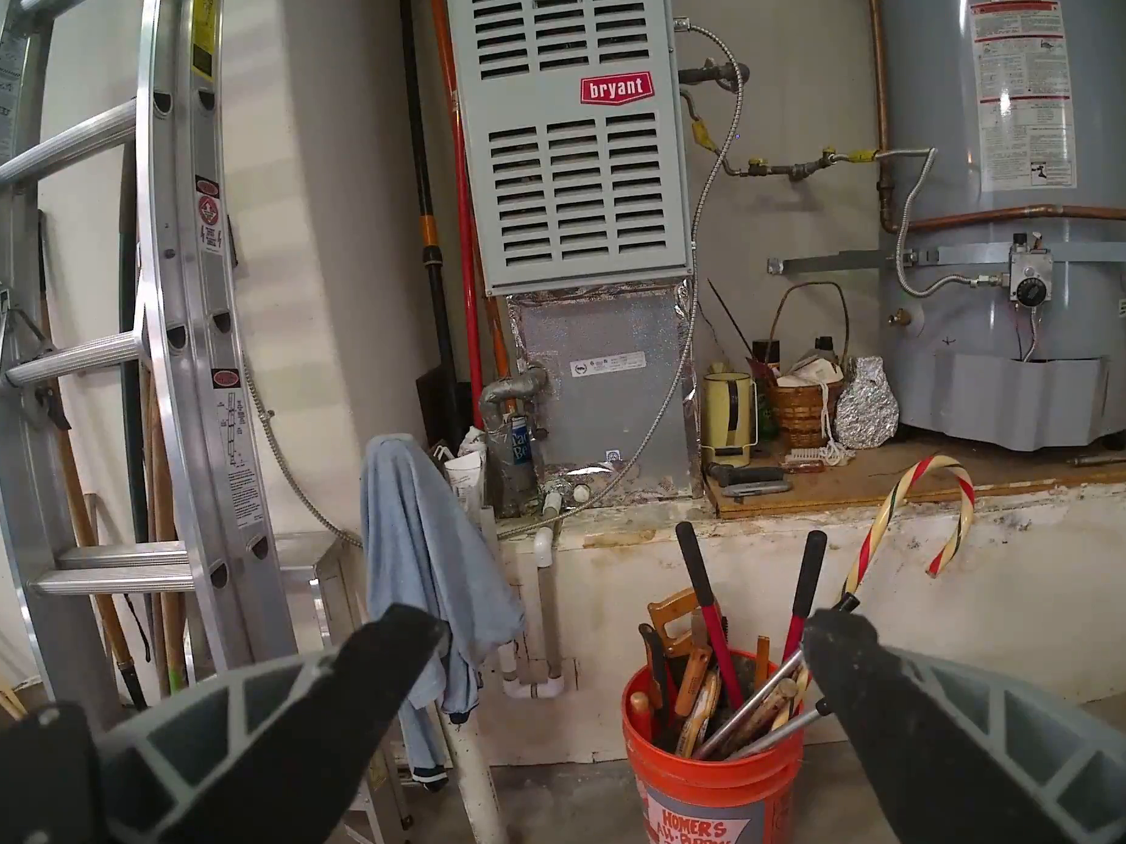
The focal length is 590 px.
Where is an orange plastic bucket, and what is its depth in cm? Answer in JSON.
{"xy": [701, 806], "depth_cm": 90.6}
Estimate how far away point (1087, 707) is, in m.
1.279
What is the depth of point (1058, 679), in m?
1.264
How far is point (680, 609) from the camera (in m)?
1.058
